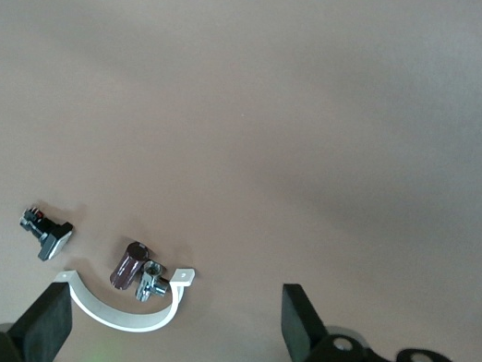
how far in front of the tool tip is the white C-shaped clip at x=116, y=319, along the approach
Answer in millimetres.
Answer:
The white C-shaped clip at x=116, y=319: 326 mm.
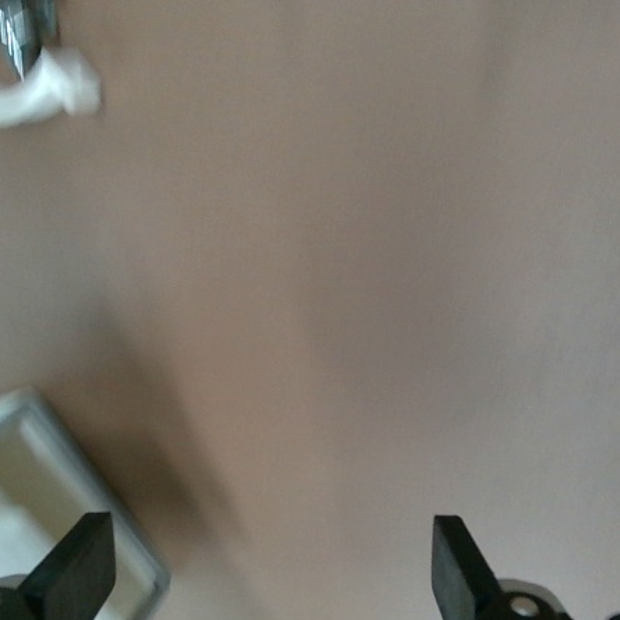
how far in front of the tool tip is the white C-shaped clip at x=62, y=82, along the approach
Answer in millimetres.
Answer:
The white C-shaped clip at x=62, y=82: 174 mm.
